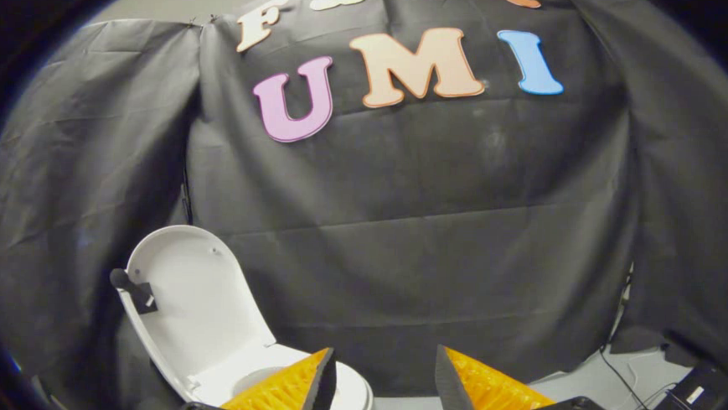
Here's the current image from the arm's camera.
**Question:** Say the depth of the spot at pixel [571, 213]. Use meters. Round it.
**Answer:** About 0.65 meters.

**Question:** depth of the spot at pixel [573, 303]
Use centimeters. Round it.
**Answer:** It's about 63 centimeters away.

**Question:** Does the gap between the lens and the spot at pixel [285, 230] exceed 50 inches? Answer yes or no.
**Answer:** No.

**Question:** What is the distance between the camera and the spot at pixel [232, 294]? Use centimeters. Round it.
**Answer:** About 63 centimeters from the camera.

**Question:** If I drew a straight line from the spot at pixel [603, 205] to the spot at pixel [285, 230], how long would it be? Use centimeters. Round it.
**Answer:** About 103 centimeters.

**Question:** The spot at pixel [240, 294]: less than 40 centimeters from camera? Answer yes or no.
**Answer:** No.

